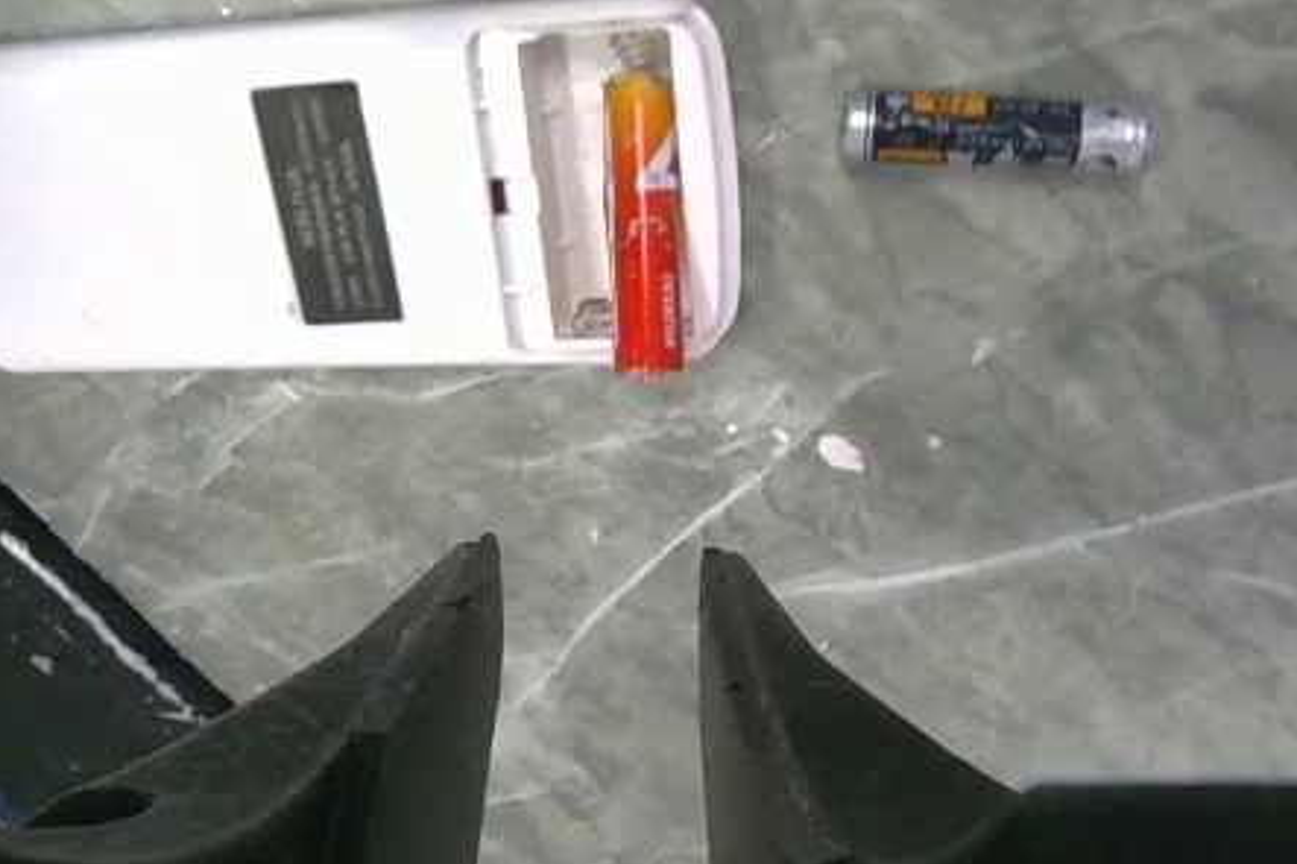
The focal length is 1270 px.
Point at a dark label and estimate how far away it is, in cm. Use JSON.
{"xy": [326, 203], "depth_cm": 19.1}
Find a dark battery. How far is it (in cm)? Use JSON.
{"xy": [996, 130], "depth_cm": 17.7}
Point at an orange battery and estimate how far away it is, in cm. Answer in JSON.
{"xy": [639, 229], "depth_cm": 18.0}
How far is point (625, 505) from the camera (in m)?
0.22
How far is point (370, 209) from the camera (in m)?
0.19
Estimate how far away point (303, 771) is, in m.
0.08
